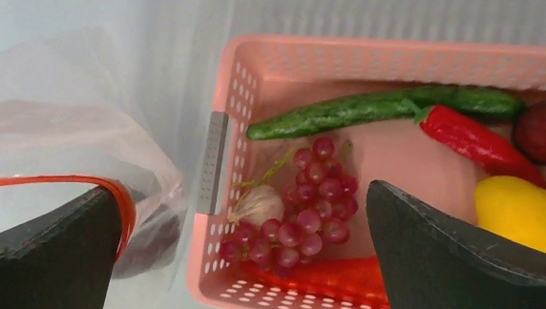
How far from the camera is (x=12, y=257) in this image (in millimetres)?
78

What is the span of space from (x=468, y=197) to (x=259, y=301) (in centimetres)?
19.1

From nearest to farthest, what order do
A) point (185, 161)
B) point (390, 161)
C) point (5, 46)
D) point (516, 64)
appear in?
point (516, 64), point (390, 161), point (185, 161), point (5, 46)

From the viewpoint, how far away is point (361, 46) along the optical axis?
1.005 ft

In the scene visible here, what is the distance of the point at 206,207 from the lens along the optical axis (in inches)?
12.17

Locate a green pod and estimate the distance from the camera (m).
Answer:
(375,107), 0.347 m

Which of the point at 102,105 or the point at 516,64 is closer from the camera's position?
the point at 516,64

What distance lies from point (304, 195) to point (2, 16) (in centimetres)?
43.8

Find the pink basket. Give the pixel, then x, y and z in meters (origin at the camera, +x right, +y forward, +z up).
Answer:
(299, 56), at (0.021, 0.342, 0.082)

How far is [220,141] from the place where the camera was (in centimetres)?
31.8

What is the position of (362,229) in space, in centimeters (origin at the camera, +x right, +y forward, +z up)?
(7.6, 36.2, -6.5)

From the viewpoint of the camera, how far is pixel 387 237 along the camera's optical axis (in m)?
0.13

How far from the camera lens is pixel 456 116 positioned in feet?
1.06

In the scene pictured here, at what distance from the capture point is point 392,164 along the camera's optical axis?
36.6 centimetres

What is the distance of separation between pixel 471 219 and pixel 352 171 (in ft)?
0.34

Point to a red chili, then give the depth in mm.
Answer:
(470, 140), 322 mm

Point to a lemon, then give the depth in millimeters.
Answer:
(528, 217), 292 millimeters

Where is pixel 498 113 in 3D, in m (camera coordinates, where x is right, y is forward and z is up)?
(0.179, 0.335, 0.032)

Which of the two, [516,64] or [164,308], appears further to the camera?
[164,308]

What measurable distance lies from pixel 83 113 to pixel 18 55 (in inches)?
4.85

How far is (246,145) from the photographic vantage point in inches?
14.83
